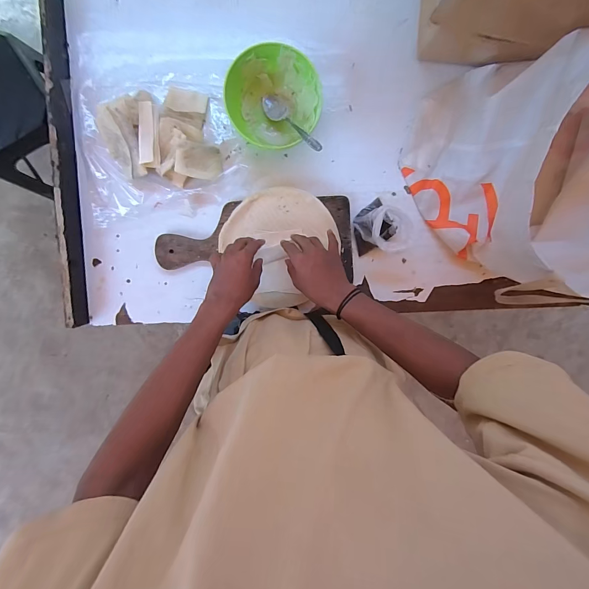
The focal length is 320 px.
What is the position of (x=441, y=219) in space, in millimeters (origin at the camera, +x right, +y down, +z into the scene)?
(270, -138, 583)

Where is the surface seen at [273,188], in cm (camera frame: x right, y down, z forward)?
(-3.7, -18.6, 55.4)

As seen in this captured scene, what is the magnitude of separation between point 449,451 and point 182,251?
0.492 m

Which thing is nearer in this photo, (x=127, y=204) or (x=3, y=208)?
(x=127, y=204)

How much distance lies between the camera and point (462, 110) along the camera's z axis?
0.553 meters

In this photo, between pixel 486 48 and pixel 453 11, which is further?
pixel 486 48

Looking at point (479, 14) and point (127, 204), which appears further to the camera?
point (127, 204)

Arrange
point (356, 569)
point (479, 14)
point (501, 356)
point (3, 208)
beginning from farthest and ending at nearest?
point (3, 208)
point (479, 14)
point (501, 356)
point (356, 569)

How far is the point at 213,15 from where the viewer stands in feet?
1.736

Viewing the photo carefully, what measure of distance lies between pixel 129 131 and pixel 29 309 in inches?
47.55

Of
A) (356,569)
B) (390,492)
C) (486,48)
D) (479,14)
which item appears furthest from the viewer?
(486,48)

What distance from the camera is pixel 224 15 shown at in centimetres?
53.2

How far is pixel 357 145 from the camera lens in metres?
0.576

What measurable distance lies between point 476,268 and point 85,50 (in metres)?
0.784

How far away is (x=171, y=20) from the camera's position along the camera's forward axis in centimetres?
52.4

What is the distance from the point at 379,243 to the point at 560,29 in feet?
1.257

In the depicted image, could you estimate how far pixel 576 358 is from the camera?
54.61 inches

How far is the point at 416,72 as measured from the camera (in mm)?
556

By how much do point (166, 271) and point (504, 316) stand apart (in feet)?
4.343

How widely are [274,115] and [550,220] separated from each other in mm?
559

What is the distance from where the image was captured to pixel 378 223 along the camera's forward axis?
520mm

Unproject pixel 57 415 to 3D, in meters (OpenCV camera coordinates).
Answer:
(-0.959, 0.486, 1.321)

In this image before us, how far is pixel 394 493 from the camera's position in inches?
8.85
